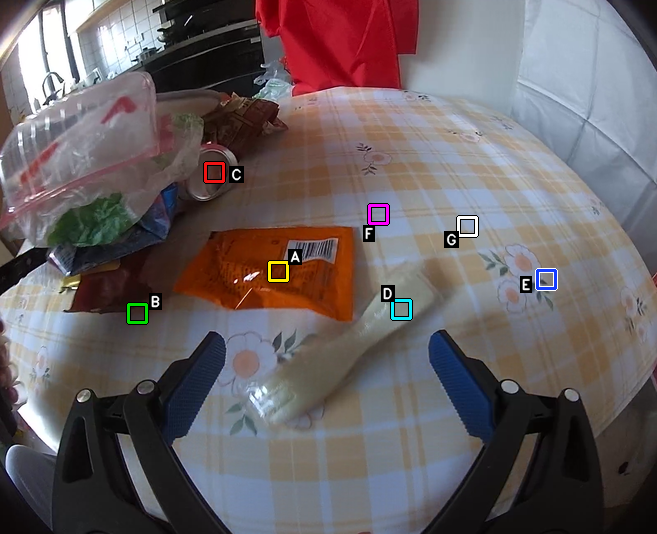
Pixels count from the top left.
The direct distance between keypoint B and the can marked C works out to 14.3 cm.
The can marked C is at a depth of 21.1 cm.
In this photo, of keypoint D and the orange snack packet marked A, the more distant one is the orange snack packet marked A.
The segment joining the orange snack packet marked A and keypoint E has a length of 21.0 cm.
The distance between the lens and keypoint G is 18.8 cm.
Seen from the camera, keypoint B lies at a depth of 15.7 cm.
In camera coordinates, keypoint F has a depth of 20.1 cm.
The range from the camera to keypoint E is 15.1 cm.
